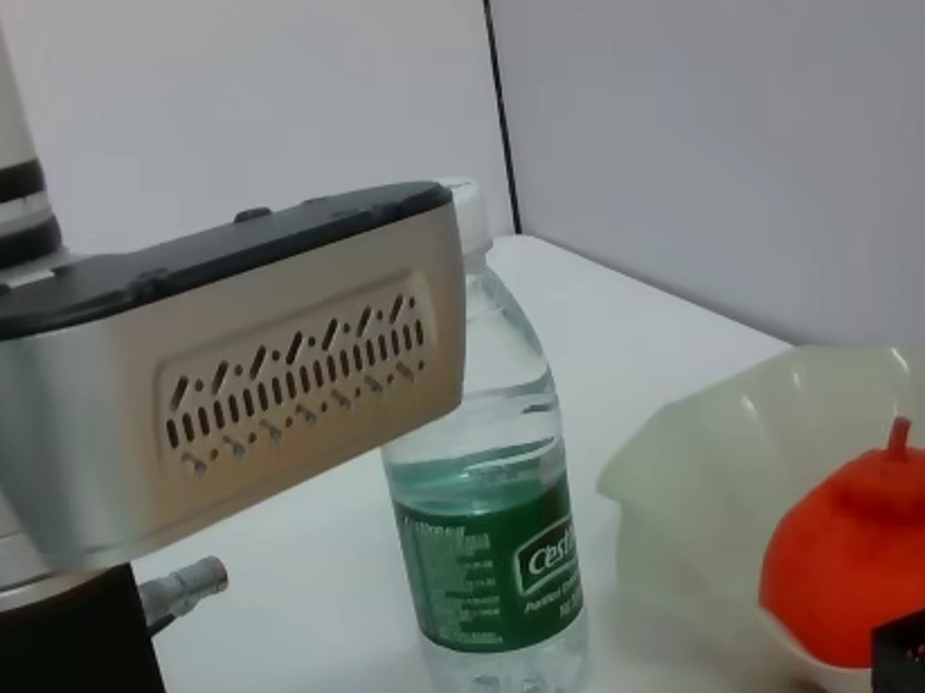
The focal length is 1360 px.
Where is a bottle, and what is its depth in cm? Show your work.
Position in the image: (476, 478)
Edge pixels: (383, 459), (562, 436)
Size in the image = √((562 − 383)² + (459 − 436)²) = 180 px
Actual size ≈ 5.8 cm
Distance from the camera = focal length × actual size / size in the image = 1360 × 5.8 / 180 = 43.8 cm
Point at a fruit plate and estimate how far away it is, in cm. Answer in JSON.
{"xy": [705, 482], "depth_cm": 51.3}
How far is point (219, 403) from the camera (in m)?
0.252
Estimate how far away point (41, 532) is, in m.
0.252
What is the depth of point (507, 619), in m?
0.446
